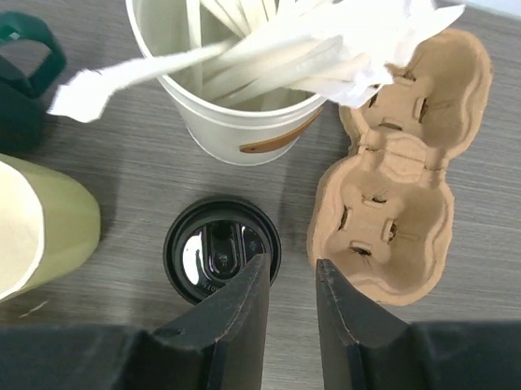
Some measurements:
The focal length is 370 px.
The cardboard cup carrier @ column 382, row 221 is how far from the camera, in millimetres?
Somewhere near 311mm.
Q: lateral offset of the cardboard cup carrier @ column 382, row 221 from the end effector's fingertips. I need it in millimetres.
That's 74mm to the right.
